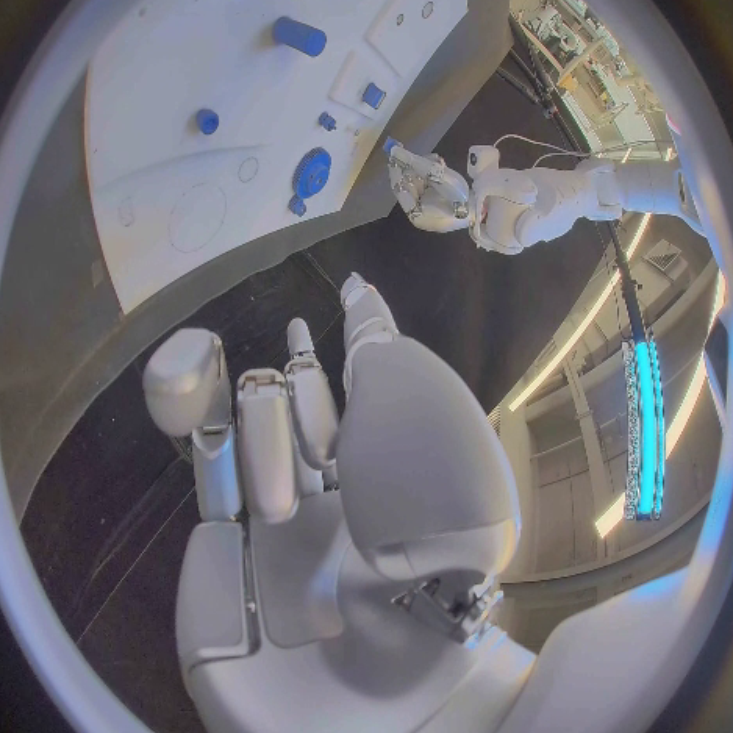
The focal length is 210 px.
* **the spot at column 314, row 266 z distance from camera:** 87.7 cm
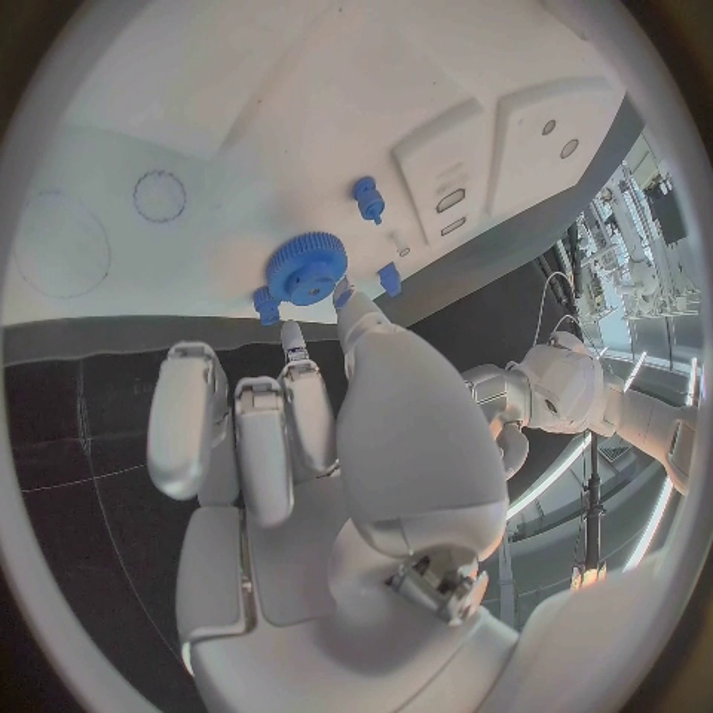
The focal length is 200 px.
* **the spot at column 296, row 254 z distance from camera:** 11.6 cm
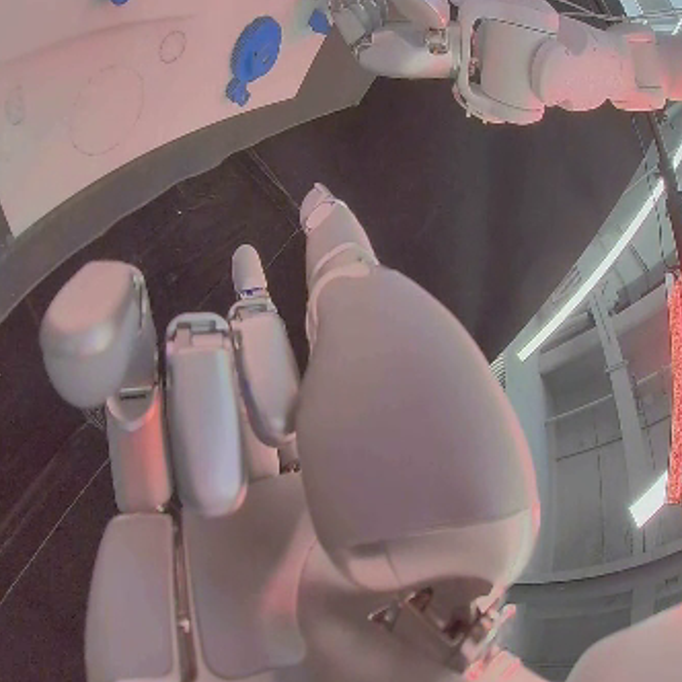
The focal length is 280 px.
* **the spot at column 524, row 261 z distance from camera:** 99.0 cm
